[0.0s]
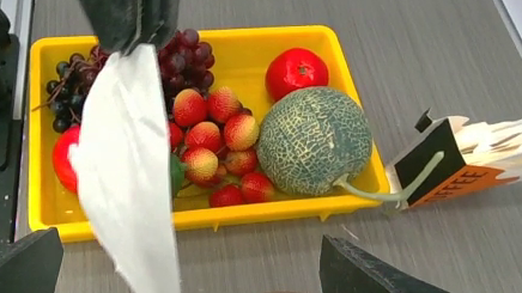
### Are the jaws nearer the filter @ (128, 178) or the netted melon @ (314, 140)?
The filter

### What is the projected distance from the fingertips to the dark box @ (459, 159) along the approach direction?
Roughly 228 millimetres

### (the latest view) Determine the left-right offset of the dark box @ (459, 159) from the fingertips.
254 millimetres right

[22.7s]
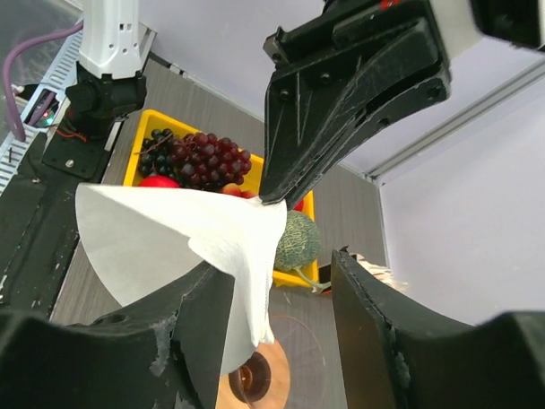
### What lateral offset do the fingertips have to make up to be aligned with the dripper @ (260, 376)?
32 millimetres left

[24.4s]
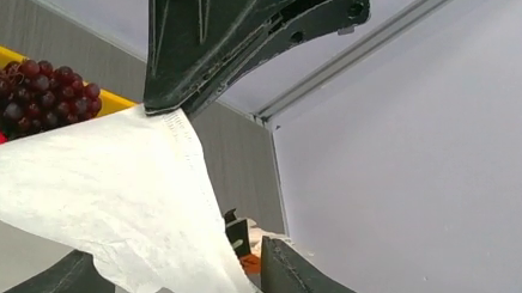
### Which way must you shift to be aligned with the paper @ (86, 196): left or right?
Left

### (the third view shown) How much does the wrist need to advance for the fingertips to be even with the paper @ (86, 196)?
Roughly 9 millimetres

